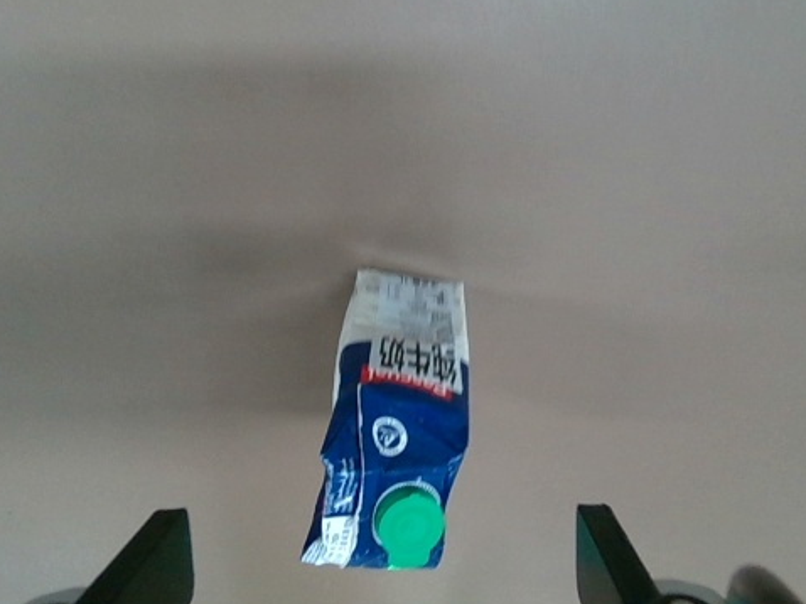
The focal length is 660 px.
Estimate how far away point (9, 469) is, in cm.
52.4
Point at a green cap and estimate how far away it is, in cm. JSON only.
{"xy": [410, 522], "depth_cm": 29.2}
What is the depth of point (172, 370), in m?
0.490
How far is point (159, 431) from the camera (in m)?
0.510
